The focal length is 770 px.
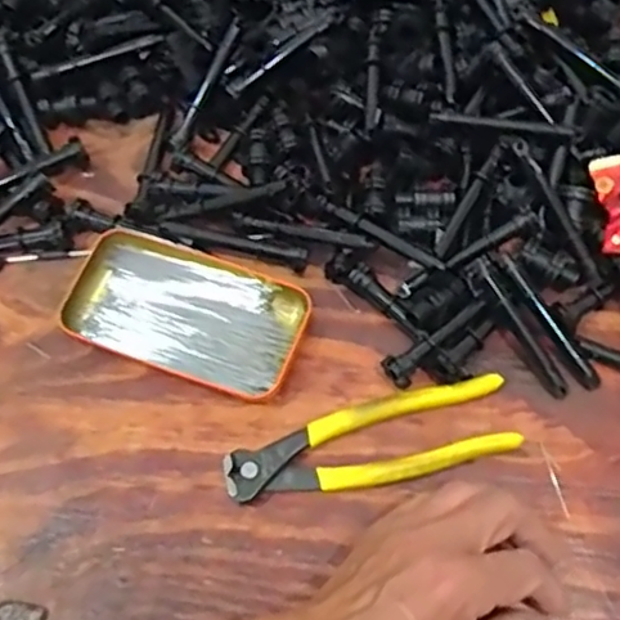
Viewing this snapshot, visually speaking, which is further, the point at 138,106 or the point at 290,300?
the point at 138,106

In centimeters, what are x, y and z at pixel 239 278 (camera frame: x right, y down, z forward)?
(-4.5, -2.0, 49.6)

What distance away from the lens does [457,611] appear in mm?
337

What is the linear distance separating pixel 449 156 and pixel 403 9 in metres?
0.123

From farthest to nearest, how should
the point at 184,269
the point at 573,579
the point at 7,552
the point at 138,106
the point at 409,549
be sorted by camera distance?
the point at 138,106, the point at 184,269, the point at 7,552, the point at 573,579, the point at 409,549

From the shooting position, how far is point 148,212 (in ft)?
1.691

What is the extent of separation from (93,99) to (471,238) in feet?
0.928

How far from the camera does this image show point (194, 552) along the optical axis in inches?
17.03

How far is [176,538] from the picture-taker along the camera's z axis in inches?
17.24

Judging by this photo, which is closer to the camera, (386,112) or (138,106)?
(386,112)

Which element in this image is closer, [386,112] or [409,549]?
[409,549]

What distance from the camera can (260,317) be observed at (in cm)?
48.4

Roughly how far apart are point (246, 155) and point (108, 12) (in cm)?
18.1

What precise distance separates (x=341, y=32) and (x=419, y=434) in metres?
0.286

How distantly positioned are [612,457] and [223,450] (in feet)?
0.743

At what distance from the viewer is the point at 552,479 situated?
1.403 ft

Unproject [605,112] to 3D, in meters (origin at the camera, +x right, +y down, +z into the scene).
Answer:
(0.189, -0.126, 0.488)

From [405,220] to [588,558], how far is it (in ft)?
0.742

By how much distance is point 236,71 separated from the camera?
0.535 m

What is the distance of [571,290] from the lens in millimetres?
469

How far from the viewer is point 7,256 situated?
0.523 meters

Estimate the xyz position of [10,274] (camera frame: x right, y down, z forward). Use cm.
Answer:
(-19.8, -2.3, 52.3)

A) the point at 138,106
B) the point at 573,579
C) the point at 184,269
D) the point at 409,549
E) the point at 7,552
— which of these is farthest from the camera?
the point at 138,106
